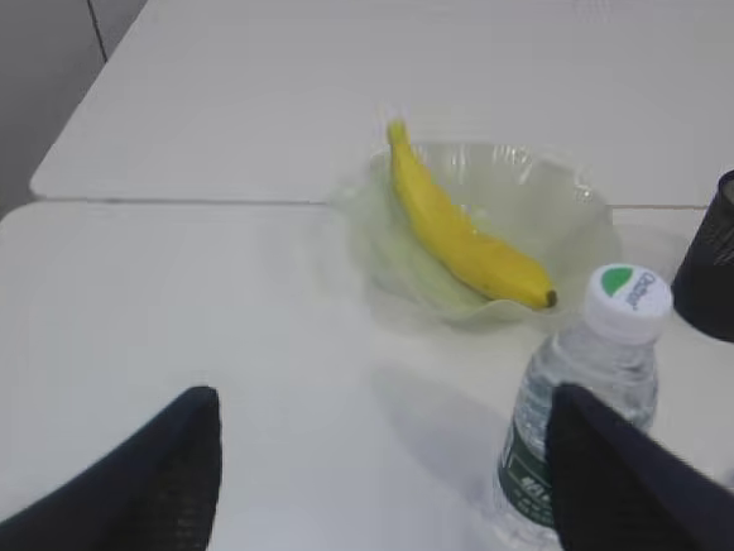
point (480, 223) z-depth (centimetres):
55
the plate at (547, 204) distance to camera (centimetres):
53
depth of point (126, 48) (centimetres):
78
banana pixel:
(465, 235)
